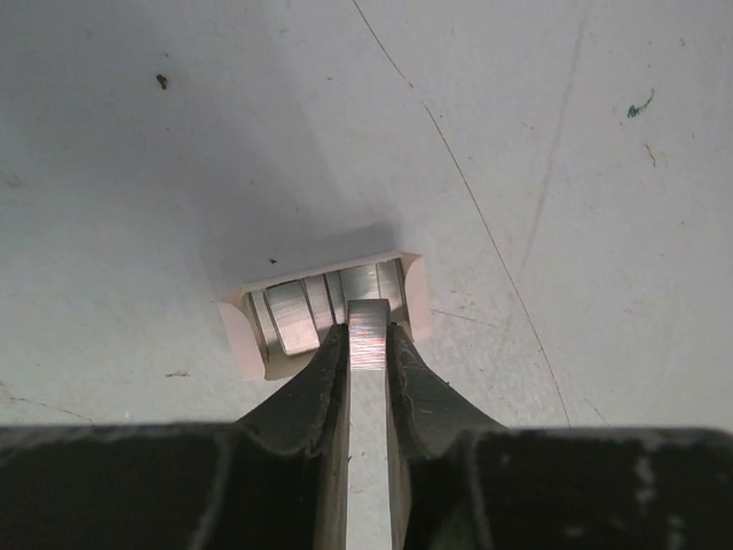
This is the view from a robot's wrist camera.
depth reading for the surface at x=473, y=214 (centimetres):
17.3
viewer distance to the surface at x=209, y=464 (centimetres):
3.2
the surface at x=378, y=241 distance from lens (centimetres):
16.9
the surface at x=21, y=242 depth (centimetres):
14.8
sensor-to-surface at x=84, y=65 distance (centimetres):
13.6
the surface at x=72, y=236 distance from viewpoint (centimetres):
15.0
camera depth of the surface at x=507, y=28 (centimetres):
15.5
